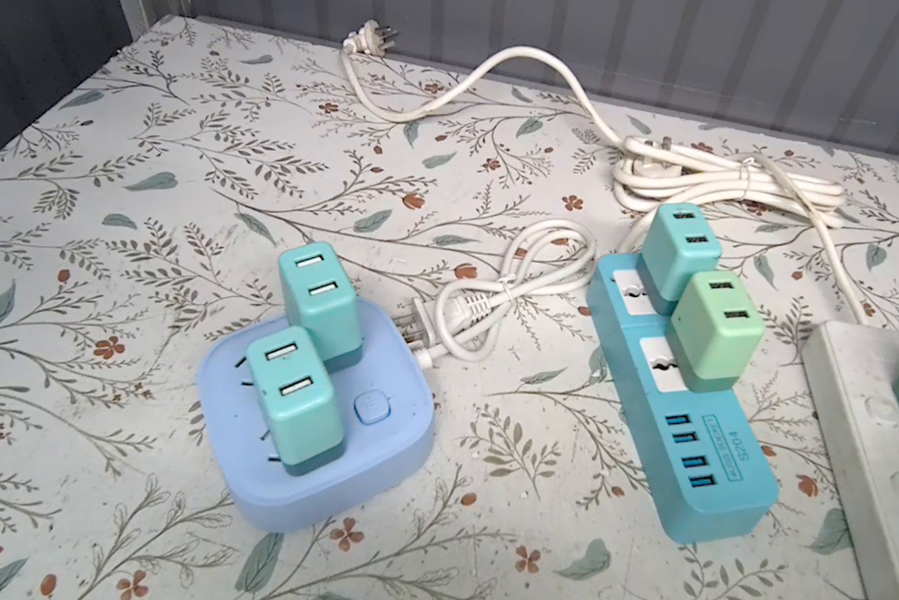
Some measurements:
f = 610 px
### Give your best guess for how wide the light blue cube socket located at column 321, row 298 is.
0.031 meters wide.

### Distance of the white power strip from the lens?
Estimated at 0.345 meters.

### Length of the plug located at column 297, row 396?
Roughly 0.055 meters.

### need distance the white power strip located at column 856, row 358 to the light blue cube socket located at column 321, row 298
Just about 0.291 meters.

